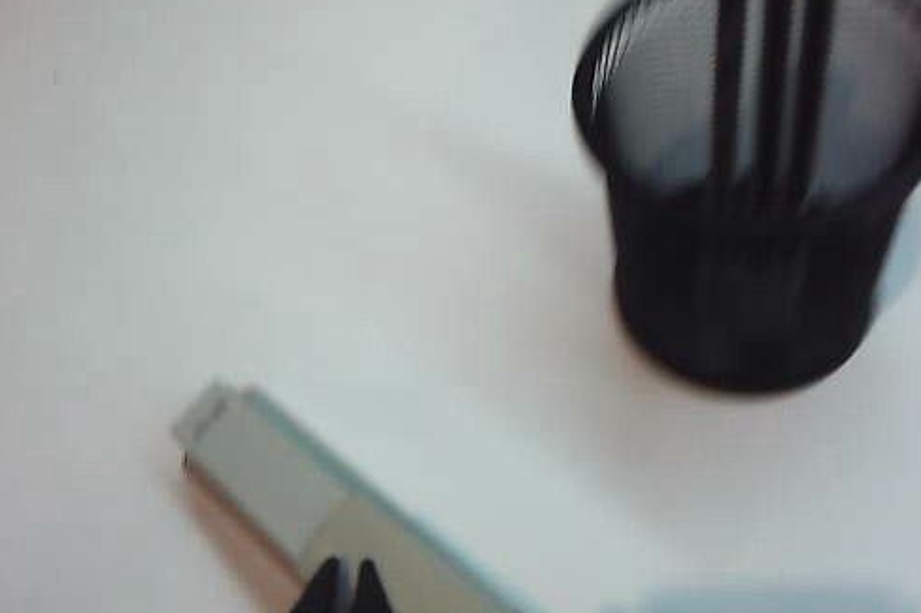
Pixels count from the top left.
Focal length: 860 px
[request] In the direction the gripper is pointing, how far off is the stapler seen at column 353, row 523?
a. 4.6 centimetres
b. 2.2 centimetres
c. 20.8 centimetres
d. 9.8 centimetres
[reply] d.
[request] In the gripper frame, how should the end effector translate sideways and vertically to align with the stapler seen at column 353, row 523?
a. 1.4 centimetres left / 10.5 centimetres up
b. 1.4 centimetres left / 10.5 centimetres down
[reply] b.
